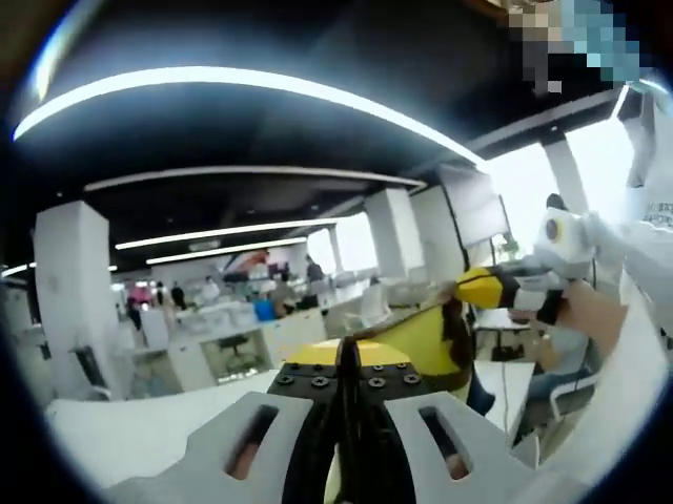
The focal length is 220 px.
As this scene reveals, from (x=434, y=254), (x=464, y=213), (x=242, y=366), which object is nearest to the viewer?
(x=464, y=213)

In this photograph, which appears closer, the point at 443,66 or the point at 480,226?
the point at 480,226

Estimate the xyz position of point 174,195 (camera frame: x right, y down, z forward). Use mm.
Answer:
(-2499, -737, 2493)

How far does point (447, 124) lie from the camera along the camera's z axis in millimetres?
2817

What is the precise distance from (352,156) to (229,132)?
2.077 metres

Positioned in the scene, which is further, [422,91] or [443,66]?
[422,91]

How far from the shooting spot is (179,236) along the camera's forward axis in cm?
400.9

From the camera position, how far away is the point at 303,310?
9.201ft

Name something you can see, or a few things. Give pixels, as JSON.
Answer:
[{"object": "yellow garment", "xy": [421, 348]}]

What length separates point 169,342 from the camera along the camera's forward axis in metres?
1.703

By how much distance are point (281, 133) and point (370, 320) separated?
2.584m

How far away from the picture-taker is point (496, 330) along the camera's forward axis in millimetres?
759

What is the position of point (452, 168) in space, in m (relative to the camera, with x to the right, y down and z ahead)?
(0.470, -0.340, 0.854)

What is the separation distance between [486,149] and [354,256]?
422.0cm

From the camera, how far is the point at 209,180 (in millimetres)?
2522

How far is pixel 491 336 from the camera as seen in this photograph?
5.847 ft

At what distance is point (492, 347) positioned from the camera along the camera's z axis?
1642mm

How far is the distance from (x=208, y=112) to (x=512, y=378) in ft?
9.803
